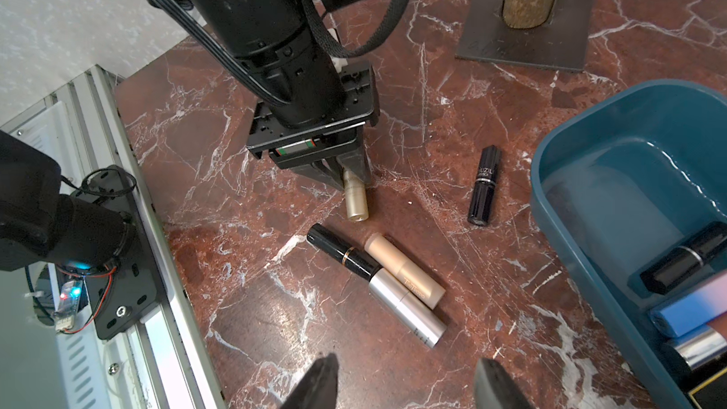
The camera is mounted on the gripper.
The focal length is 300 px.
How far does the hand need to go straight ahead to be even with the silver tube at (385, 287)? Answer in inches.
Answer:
Something like 5.7 in.
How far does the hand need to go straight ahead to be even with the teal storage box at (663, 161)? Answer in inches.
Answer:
Something like 8.2 in.
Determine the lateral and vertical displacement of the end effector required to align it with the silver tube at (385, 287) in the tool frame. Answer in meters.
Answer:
The sideways and vertical offset from the gripper's axis to the silver tube at (385, 287) is 0.018 m left and 0.097 m down.
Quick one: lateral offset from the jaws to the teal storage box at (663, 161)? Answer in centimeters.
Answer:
24.2 cm right, roughly.
